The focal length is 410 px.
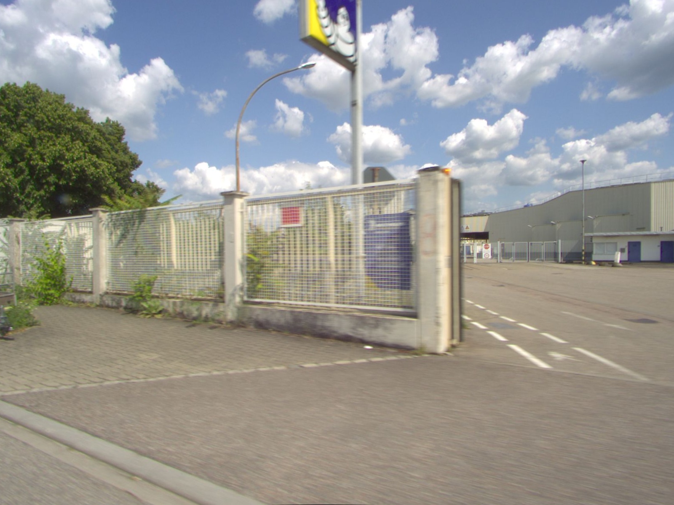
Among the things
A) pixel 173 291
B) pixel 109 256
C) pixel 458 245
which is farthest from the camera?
pixel 109 256

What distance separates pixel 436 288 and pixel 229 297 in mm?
3976

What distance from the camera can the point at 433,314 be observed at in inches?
229

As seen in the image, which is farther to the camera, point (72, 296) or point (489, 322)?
point (72, 296)

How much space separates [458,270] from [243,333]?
3.70 meters

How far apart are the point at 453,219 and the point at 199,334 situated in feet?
14.8

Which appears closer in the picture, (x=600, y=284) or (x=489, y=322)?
(x=489, y=322)

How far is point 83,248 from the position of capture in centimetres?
1088

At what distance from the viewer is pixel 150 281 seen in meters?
9.10

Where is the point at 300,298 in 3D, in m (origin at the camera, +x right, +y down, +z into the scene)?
(-0.69, 0.84, 7.79)

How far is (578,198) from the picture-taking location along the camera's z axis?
68.6 metres

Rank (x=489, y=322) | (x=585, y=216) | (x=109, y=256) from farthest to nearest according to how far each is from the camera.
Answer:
(x=585, y=216), (x=109, y=256), (x=489, y=322)

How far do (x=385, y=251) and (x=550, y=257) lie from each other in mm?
50677

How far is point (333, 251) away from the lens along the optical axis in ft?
23.4

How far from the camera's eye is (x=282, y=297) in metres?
7.68

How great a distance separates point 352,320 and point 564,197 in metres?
77.6

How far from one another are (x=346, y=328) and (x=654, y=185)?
5960 cm

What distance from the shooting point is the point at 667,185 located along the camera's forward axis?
50890mm

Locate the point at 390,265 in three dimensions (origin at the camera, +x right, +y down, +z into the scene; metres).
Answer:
(0.87, 0.21, 6.78)

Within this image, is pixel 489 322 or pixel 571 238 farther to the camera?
pixel 571 238

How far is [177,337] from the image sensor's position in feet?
22.3

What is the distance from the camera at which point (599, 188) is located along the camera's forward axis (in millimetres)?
62479

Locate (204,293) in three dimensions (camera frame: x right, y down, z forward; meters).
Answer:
(-2.56, 0.78, 7.90)
